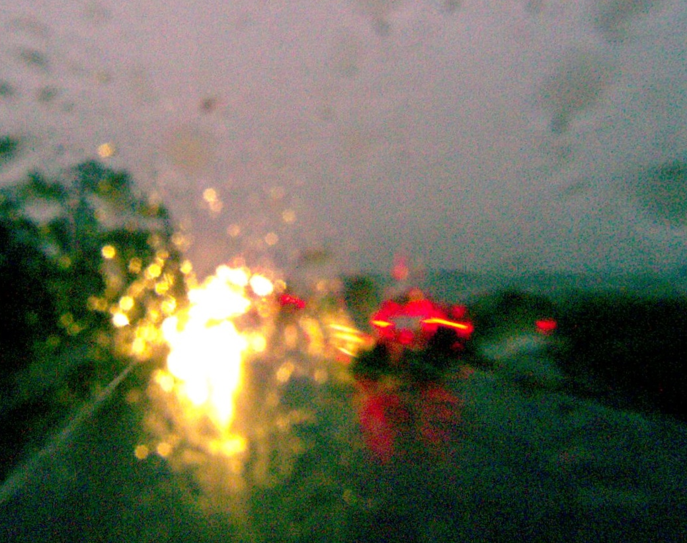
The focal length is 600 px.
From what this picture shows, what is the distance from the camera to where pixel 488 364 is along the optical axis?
10.1 m

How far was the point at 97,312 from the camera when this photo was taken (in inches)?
1443

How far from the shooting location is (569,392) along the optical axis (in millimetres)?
11782

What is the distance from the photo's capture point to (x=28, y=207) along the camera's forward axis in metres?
34.0

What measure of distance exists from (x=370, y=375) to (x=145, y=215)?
45699mm

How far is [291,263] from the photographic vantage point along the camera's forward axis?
2975mm

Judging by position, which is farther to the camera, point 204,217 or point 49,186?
point 49,186

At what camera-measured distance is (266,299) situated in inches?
1292

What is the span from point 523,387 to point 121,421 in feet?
25.2

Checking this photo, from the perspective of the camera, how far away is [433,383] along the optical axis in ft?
32.8

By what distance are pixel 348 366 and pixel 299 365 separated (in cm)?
107

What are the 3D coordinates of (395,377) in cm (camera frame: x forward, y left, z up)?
(993, -71, -170)

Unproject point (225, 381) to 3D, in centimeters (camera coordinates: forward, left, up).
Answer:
(1092, 224, -205)

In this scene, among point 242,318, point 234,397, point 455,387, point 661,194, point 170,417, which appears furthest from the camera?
point 242,318

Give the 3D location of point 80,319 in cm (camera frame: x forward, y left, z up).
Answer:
(3336, 1573, -280)

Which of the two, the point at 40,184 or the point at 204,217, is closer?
the point at 204,217

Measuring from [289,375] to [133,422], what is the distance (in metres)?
4.84

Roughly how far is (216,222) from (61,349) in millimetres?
19288

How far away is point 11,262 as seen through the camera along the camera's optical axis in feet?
66.4

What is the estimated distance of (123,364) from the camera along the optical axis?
14.0 m

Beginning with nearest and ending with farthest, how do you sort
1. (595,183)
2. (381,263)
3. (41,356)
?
(595,183) < (381,263) < (41,356)

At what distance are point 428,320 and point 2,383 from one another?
8.96 m

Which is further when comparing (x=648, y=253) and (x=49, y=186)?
(x=49, y=186)
